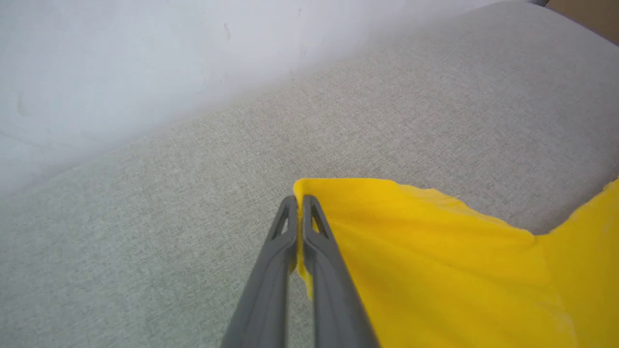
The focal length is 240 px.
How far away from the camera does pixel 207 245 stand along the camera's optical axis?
0.503ft

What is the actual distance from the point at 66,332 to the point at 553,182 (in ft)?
1.146

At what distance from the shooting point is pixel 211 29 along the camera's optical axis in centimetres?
27.3

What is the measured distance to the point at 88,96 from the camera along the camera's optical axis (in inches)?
10.35

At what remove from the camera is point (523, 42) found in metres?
0.312

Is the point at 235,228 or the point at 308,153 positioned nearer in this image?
the point at 235,228

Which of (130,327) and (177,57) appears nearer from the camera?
(130,327)

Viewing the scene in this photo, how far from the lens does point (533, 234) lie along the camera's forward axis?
15.9 centimetres

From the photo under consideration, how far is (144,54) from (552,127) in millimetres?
426

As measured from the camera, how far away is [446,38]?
11.92 inches

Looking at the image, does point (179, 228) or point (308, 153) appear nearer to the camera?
point (179, 228)

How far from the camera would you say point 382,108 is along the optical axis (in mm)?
224

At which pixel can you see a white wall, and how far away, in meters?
[121,63], 0.254 meters

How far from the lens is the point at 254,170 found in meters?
0.184

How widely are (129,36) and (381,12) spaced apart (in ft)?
1.130

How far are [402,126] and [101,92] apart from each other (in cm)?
32.9

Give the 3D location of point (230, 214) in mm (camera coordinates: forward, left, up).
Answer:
(165, 53, -33)

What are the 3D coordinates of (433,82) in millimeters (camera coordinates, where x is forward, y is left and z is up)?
(248, -131, 88)
